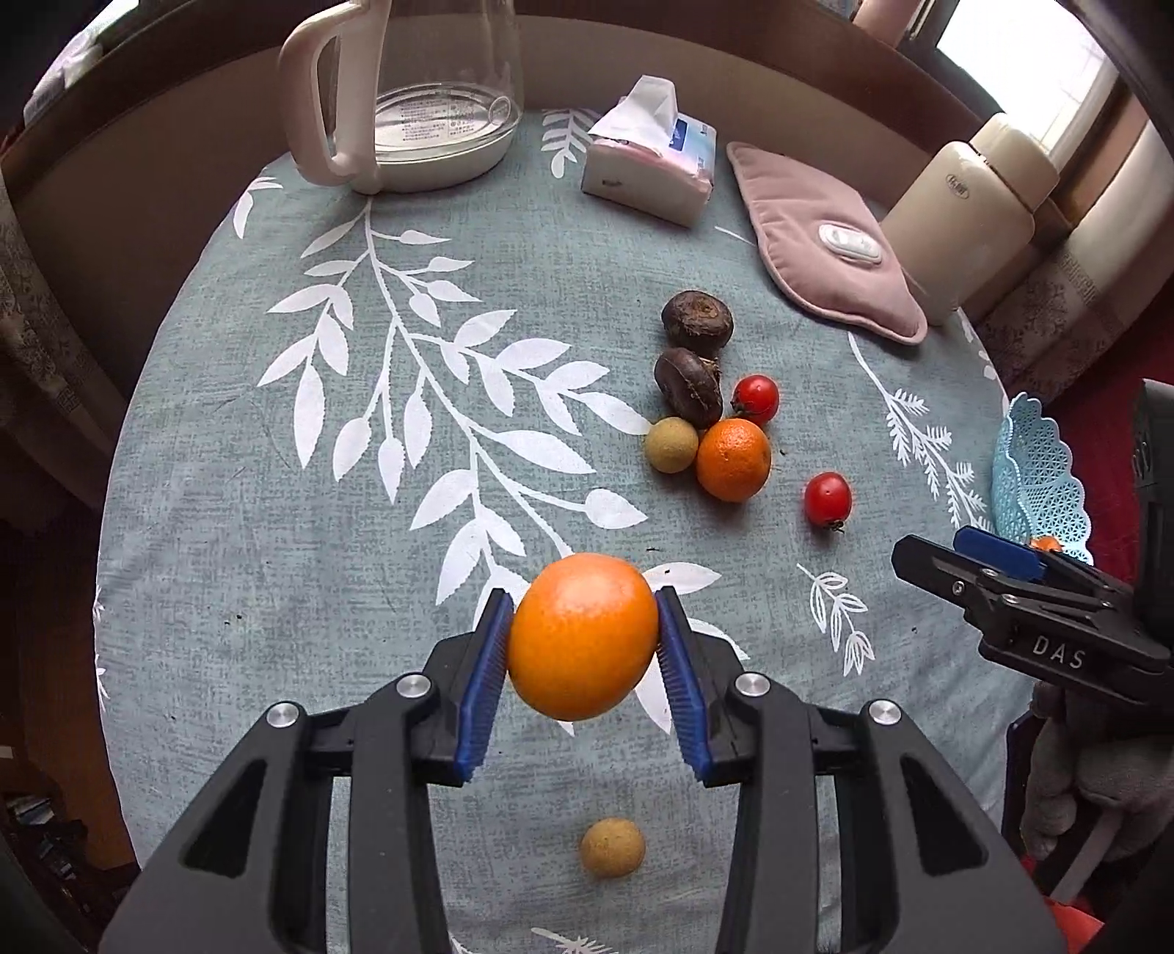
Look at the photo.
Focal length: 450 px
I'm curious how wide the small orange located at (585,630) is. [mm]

35 millimetres.

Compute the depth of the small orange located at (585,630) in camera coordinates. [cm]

9.9 centimetres.

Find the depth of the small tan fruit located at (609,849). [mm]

133 millimetres.

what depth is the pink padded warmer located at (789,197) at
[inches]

12.0 inches.

